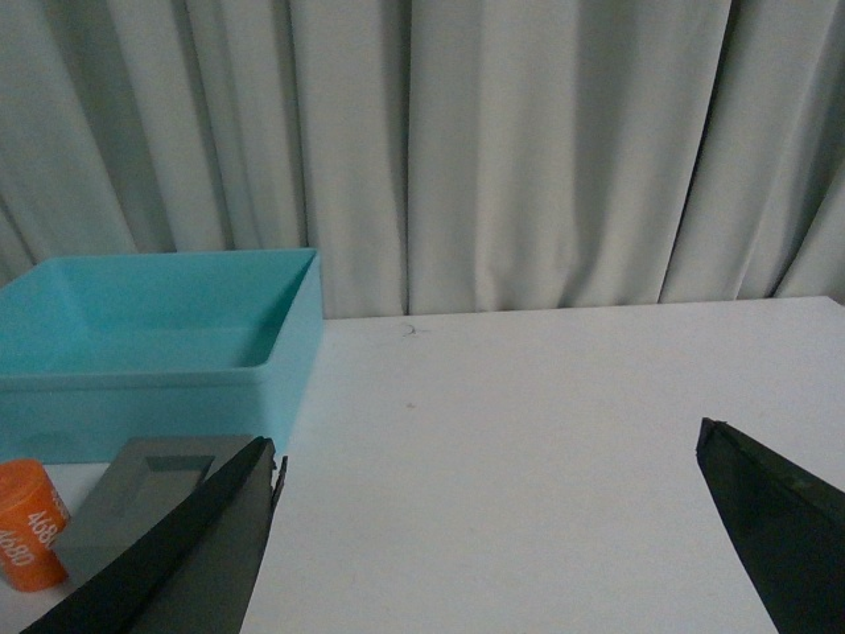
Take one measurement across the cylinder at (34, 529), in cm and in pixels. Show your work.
Real size ~ 9.2 cm
Endpoints: (34, 460), (34, 591)
Size in pixels = 591 - 460 = 131 px
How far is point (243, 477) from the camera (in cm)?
8.5
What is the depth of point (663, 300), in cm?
67.5
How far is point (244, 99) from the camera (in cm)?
51.0
